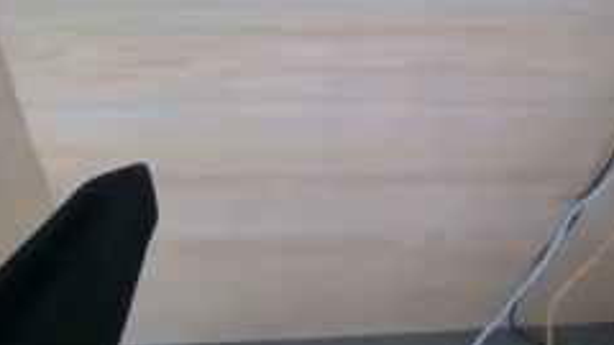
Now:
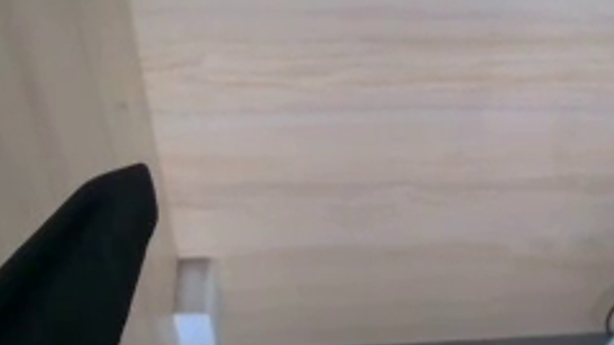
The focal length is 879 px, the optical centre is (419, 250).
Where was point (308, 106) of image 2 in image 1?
[176, 95]
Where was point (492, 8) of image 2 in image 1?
out of view
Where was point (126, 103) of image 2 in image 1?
out of view
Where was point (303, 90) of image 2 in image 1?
[168, 80]
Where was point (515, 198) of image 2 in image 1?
[401, 189]
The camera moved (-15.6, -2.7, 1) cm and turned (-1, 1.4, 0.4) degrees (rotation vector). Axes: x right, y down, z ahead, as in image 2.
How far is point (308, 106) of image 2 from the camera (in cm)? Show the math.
Match in image 1: (176, 95)
Lens distortion: small
Corrected for the turn = (176, 95) rotated by (1, -1.4, -0.4) degrees = (151, 80)
Shift in x = 151 - 308 = -157 px
Pixels from centre = 151 - 419 = -268 px
Depth = (focal length × move right - pixels from centre × move ahead) / shift = (879 × (-15.6) - (-268) × 1) / (-157) = (-13712.4 - (-268)) / (-157) = -13444.4 / (-157) = 85.6 cm
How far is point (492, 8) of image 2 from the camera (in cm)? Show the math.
Match in image 1: out of view, so can't triangulate
Depth by eye ≈ 80.5 cm
